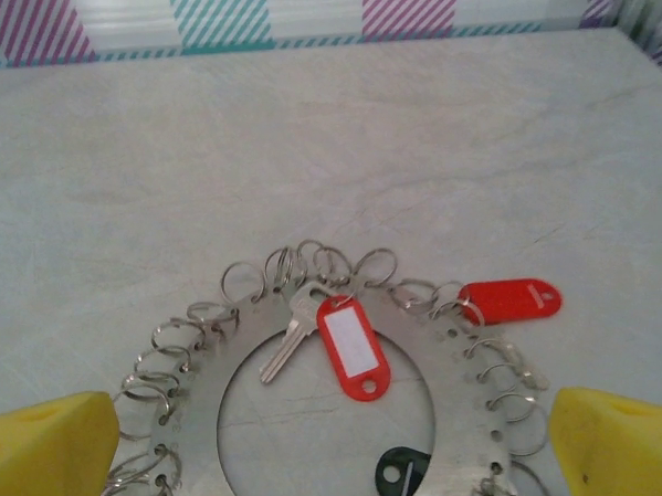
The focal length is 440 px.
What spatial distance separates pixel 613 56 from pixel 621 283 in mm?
242

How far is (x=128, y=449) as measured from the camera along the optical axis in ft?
0.561

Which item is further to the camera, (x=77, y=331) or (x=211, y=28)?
(x=211, y=28)

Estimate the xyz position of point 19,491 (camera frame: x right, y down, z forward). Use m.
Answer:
(-0.048, 0.038, 0.066)

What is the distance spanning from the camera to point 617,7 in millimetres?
410

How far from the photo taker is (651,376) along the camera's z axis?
18.3 cm

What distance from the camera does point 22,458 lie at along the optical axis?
6.7 cm

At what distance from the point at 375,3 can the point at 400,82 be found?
4.40 inches

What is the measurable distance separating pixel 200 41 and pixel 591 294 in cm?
39.4

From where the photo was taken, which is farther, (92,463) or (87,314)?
(87,314)

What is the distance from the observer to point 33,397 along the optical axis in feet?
0.611

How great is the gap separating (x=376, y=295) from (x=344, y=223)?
5.2 cm

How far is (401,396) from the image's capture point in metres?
0.181

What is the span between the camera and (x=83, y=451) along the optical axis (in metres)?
0.082

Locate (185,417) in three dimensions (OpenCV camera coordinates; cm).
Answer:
(-6.1, 7.0, 17.9)

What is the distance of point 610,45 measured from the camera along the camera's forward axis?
36.7 centimetres

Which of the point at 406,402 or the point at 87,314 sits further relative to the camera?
the point at 87,314

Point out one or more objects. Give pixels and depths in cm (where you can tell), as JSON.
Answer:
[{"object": "keyring", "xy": [193, 408]}, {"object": "red-tagged key", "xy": [290, 338], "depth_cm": 20.0}, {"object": "dark tag", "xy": [402, 474], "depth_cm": 16.0}]
